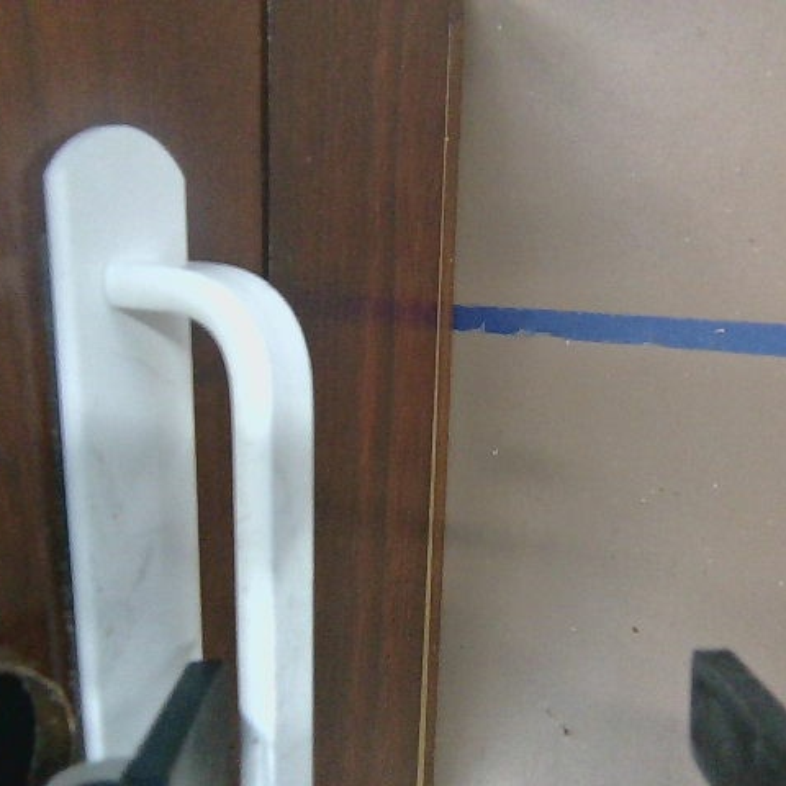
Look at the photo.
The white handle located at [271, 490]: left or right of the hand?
left
